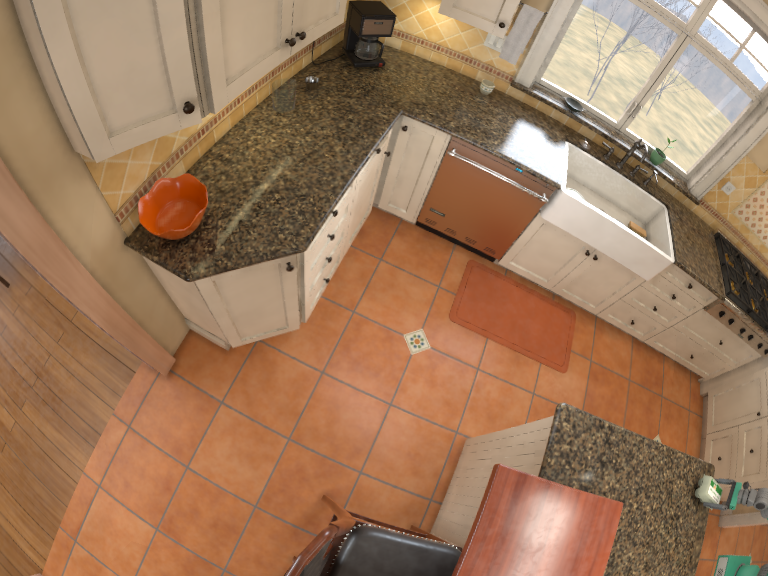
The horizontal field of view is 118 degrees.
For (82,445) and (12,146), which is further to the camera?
(82,445)

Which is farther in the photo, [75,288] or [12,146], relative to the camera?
[75,288]

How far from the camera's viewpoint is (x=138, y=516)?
1.39 m

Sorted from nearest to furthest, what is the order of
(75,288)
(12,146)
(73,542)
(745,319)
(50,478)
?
(12,146) → (75,288) → (73,542) → (50,478) → (745,319)

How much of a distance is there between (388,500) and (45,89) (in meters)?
2.12

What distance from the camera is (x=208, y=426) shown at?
1701 millimetres

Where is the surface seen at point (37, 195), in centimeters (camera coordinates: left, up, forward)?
(91.6, 24.4, 66.6)

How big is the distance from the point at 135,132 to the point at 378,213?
187.8 centimetres

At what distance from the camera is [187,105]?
2.438ft

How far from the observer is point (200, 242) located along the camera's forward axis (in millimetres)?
1169

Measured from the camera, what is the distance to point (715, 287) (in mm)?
1638

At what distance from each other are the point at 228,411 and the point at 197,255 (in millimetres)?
988

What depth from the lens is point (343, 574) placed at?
0.91 meters

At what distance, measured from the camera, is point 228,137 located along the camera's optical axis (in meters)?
1.41

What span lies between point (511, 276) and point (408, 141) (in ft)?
3.91

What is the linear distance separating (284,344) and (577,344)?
6.298 ft

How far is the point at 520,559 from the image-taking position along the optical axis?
2.515 ft

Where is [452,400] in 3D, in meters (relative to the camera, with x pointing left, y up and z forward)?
(-0.385, -0.632, 2.014)

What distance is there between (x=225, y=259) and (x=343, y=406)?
1.07 meters

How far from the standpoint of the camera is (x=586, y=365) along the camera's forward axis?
2275 millimetres

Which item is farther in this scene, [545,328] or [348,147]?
[545,328]

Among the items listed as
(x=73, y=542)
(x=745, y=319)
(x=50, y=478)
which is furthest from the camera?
(x=745, y=319)

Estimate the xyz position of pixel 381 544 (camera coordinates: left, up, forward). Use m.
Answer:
(0.008, -0.799, 0.978)
